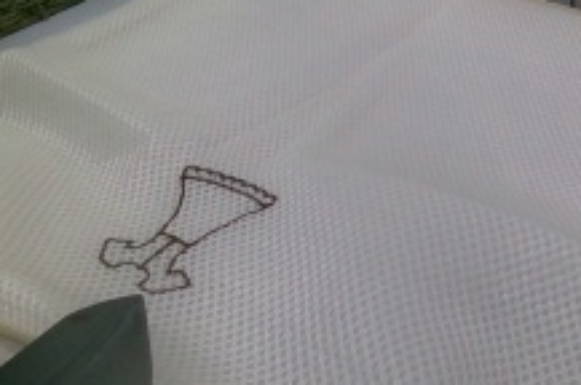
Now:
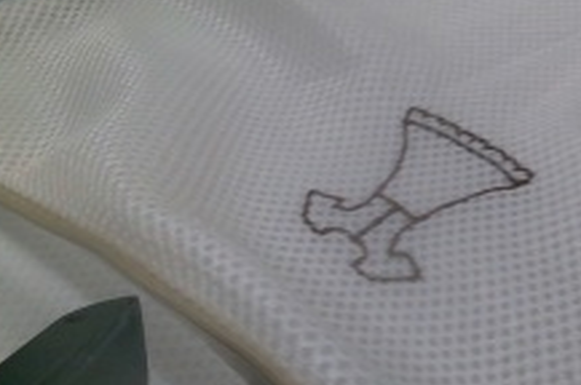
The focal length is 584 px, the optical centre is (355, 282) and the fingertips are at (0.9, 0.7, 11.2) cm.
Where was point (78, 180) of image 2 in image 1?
out of view
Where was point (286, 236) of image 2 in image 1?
[85, 273]
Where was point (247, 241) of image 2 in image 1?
[51, 281]
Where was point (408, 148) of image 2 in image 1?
[184, 196]
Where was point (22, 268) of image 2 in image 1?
out of view
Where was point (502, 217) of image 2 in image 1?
[253, 232]
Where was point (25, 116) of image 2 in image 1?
out of view
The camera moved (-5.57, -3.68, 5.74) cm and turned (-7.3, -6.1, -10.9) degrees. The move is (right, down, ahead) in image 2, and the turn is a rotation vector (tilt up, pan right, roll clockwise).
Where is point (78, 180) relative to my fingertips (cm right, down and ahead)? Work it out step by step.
In image 1: out of view, so can't triangulate
Depth ≈ 17.9 cm
Right of the camera = (x - centre x) · depth / focal length = (78 - 355) · 17.9 / 584 = -8.5 cm
Down from the camera = (y - centre y) · depth / focal length = (180 - 282) · 17.9 / 584 = -3.1 cm
From the fingertips = (right, down, depth) - fingertips = (-8.5, -3.1, 17.9) - (0.9, 0.7, 11.2) = (-9.4, -3.8, 6.7) cm
Is that point where the fingertips would close? no
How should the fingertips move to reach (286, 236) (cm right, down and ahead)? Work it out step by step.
In image 1: (85, 273)
Lens distortion: small
With the camera's turn undone = (85, 273) rotated by (7.3, 6.1, 10.9) degrees = (167, 156)
Disparity in x = 167 - 286 = -119 px
Pixels from centre = 167 - 355 = -188 px
Depth = (focal length · move right - pixels from centre · move ahead) / disparity = (584 · (-5.57) - (-188) · 5.74) / (-119) = (-3252.88 - (-1079.12)) / (-119) = -2173.76 / (-119) = 18.3 cm
Right of the camera = (x - centre x) · depth / focal length = (286 - 355) · 18.3 / 584 = -2.2 cm
Down from the camera = (y - centre y) · depth / focal length = (236 - 282) · 18.3 / 584 = -1.4 cm
From the fingertips = (right, down, depth) - fingertips = (-2.2, -1.4, 18.3) - (0.9, 0.7, 11.2) = (-3.1, -2.1, 7.1) cm
Is that point where the fingertips would close? no
